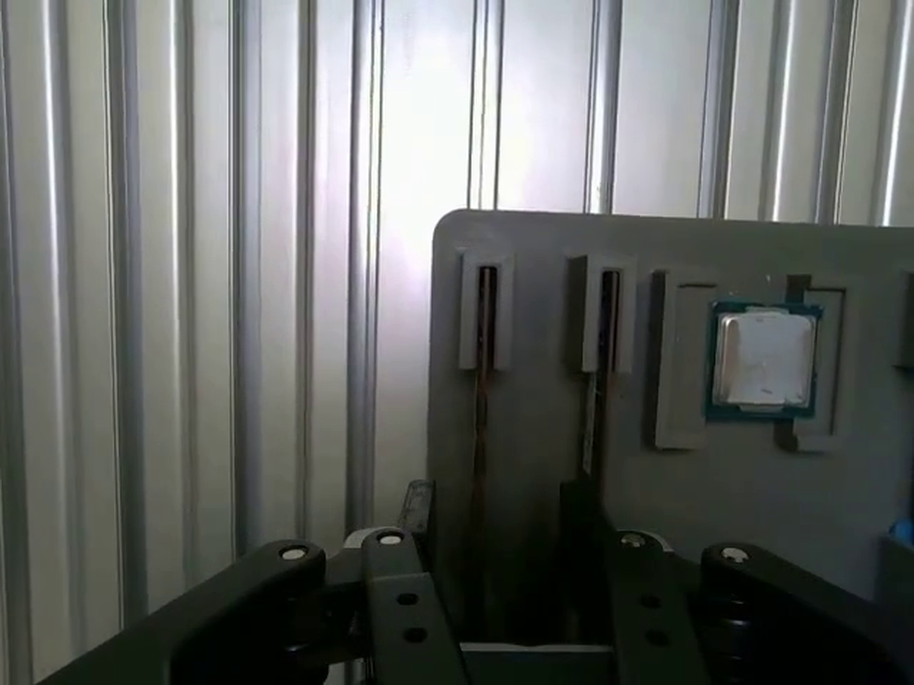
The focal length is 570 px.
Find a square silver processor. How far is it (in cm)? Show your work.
Position in the image: (766, 346)
Opposite edges: (760, 408), (768, 309)
Span in the image = √((768 - 760)² + (408 - 309)²) = 99 px
Real span ≈ 3.1 cm
Depth = focal length · real span / span in the image = 570 · 3.1 / 99 = 17.8 cm
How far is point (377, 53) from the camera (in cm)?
18.1
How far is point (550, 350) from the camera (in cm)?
18.2
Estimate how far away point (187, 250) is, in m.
0.19
